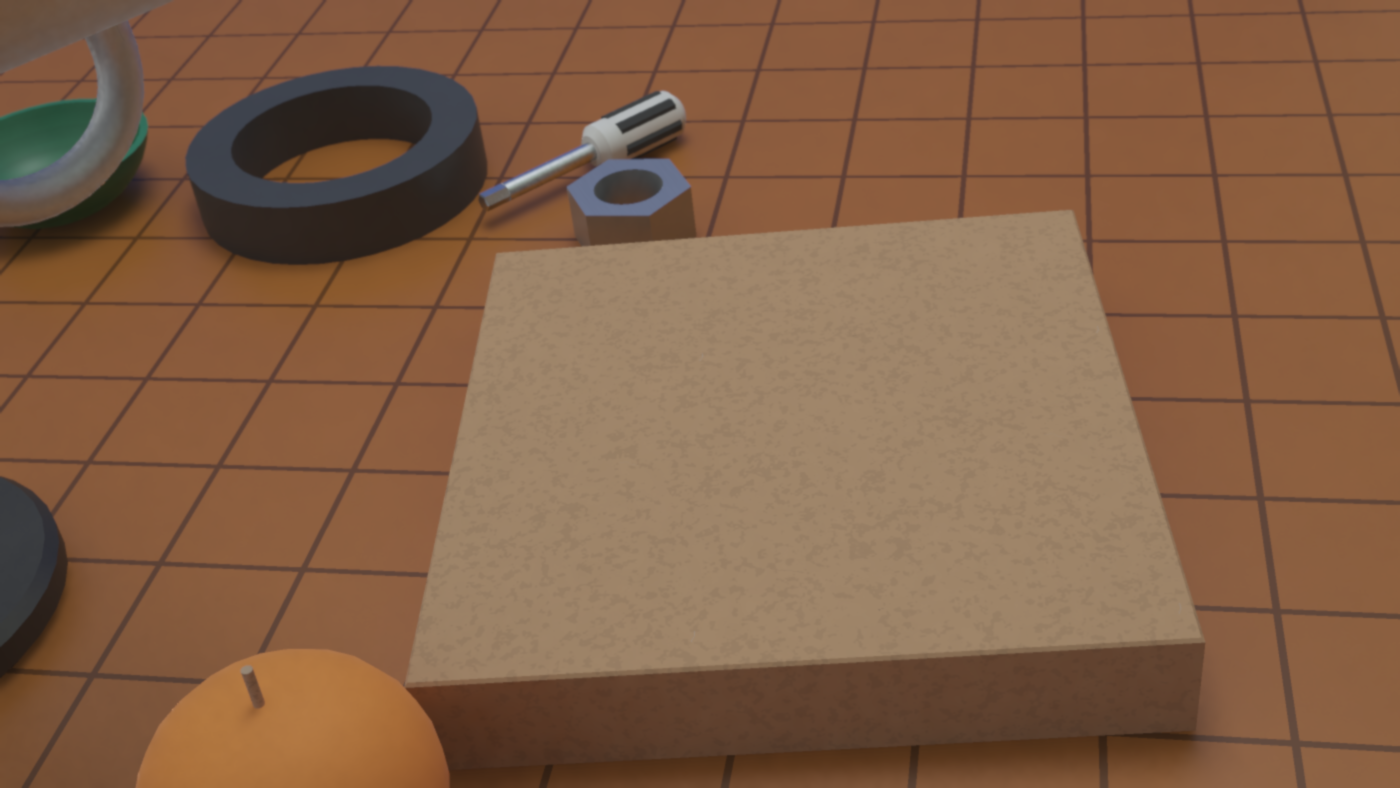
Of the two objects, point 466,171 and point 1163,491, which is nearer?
point 1163,491

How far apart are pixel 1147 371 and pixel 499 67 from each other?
1.098 feet

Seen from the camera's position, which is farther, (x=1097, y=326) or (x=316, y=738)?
(x=1097, y=326)

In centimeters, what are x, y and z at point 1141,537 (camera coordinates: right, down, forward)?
(10.7, 3.5, 41.2)

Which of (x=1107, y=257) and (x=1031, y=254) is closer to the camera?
(x=1031, y=254)

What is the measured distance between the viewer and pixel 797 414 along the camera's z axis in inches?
18.26

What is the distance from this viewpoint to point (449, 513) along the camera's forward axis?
0.445 m

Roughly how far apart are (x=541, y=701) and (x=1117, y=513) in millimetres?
147

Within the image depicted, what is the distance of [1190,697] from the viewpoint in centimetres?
39.4

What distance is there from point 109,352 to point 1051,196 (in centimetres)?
33.0

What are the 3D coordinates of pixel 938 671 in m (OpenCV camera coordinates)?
(0.055, 0.064, 0.391)

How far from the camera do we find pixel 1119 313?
1.769ft

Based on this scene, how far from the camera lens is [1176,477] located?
0.474 metres

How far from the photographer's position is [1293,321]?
1.728 ft

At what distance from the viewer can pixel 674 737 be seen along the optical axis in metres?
0.405

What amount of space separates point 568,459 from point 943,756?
0.419ft

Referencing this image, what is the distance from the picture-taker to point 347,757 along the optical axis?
0.347m

